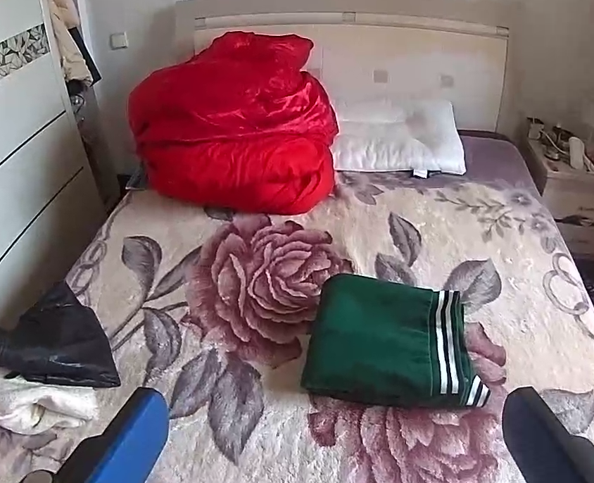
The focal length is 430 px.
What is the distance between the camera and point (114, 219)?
141.8 centimetres

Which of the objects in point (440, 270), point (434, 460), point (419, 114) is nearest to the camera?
point (434, 460)

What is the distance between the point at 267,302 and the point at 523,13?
1560 millimetres

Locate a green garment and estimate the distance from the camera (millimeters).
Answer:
(388,346), 870 millimeters

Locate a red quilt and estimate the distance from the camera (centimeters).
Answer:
(235, 139), 126.2 centimeters

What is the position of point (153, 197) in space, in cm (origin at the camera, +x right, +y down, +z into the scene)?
(-50.1, -15.6, 144.7)

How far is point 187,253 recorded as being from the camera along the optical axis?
3.959 ft

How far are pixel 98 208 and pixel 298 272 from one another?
5.094 ft

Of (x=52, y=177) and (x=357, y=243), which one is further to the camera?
(x=52, y=177)

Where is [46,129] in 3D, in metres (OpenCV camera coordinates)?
(-1.141, -0.521, 1.688)

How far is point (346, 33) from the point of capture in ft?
5.29

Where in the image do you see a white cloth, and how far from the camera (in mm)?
(40, 405), 817 mm

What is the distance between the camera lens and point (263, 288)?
1058 millimetres

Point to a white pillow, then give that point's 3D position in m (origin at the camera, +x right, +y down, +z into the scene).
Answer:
(401, 139), at (0.353, -0.354, 1.424)

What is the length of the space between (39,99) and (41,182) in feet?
1.22

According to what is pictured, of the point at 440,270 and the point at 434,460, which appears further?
the point at 440,270

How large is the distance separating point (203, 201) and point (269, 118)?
326 millimetres

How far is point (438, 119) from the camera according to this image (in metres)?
1.47

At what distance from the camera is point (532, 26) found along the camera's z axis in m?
1.48

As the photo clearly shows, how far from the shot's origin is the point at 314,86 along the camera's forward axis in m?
1.41

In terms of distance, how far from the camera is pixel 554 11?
1410 millimetres
